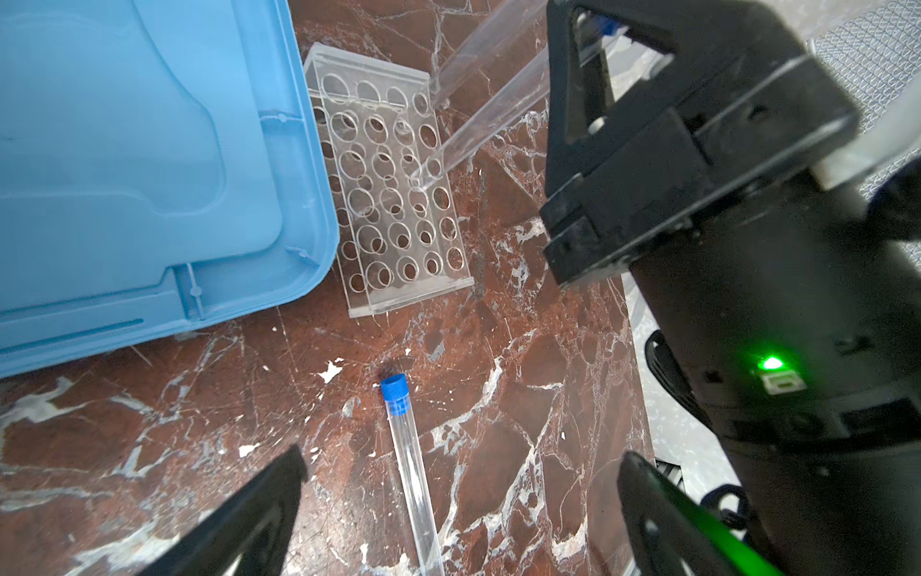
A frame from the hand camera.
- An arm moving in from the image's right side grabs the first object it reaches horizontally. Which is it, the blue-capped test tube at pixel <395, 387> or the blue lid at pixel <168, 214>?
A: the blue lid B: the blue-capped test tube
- B
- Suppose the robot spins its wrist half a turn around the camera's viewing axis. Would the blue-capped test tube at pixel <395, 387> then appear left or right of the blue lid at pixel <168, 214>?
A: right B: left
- B
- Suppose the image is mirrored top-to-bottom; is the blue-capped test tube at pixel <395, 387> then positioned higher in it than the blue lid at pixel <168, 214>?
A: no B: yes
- B
